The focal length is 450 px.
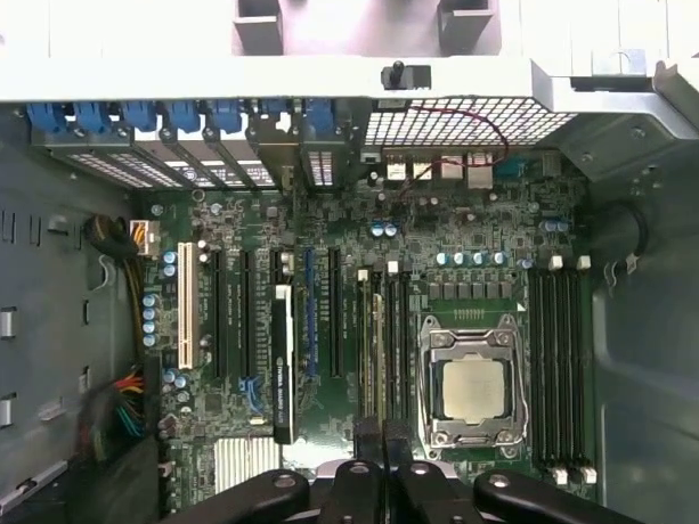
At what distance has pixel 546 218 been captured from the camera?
0.329m

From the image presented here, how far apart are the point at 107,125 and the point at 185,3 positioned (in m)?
0.197

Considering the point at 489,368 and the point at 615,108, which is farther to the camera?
the point at 489,368

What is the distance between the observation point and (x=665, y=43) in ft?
1.170

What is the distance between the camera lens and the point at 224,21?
0.347 m

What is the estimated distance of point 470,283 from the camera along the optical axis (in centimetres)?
32.3

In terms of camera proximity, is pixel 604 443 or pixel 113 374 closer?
pixel 113 374

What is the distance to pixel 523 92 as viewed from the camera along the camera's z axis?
176mm

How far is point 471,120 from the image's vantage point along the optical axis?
243 millimetres

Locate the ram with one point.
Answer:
(380, 363)

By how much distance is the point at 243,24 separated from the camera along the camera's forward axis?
12.00 inches

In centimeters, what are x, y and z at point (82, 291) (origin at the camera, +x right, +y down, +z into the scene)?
(-15.3, 1.7, 25.7)

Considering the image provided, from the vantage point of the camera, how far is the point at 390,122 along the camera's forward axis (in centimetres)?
24.7

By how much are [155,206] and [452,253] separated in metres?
0.213

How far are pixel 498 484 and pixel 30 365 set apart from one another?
0.702 ft

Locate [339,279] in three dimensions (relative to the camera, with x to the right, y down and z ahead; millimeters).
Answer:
(-7, 12, 316)

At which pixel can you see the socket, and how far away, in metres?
(473, 389), 0.314 metres

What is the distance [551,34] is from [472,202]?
0.156 metres

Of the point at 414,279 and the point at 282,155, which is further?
the point at 414,279
